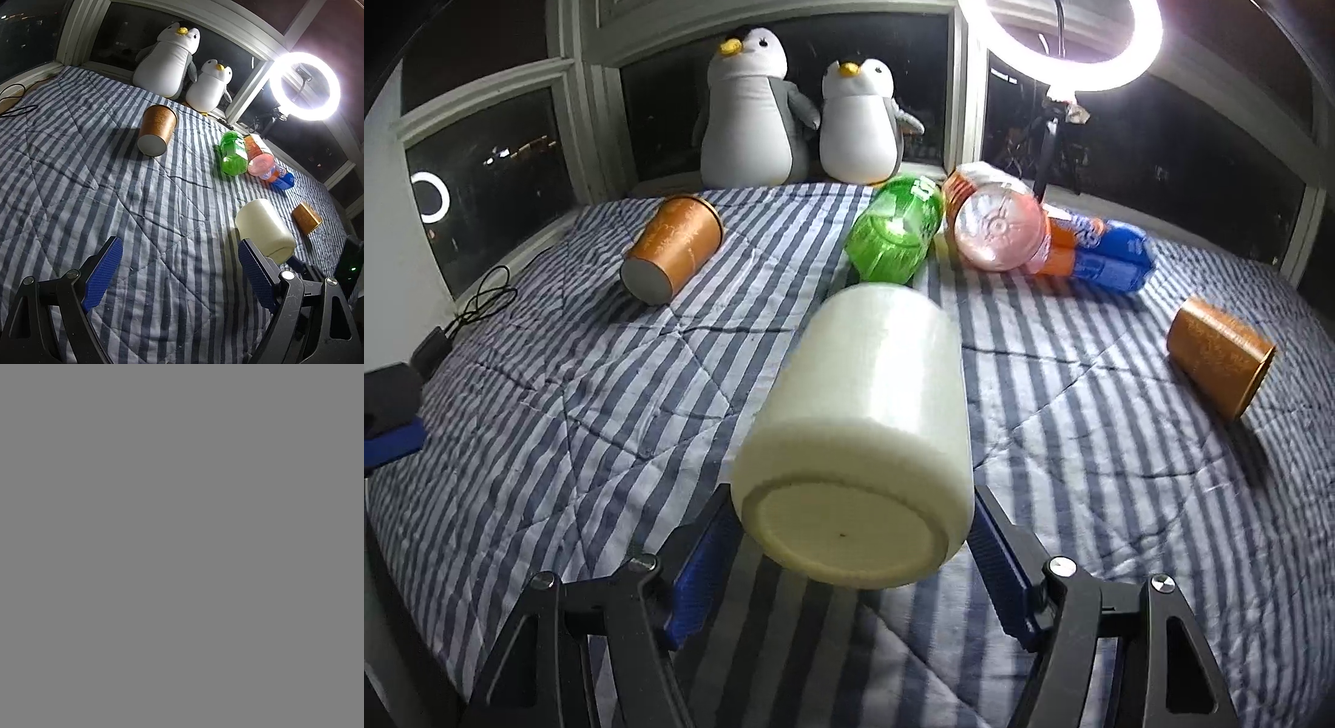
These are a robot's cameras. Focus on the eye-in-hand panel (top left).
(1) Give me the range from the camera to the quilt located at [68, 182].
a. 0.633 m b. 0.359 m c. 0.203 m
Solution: c
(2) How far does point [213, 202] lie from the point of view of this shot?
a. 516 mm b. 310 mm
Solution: b
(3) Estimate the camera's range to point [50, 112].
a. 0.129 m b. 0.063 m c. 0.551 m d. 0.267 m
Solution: d
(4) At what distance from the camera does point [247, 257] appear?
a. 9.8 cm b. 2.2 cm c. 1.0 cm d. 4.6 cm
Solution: a
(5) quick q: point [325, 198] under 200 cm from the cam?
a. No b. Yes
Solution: b
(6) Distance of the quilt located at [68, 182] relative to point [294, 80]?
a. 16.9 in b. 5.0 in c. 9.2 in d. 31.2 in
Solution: d
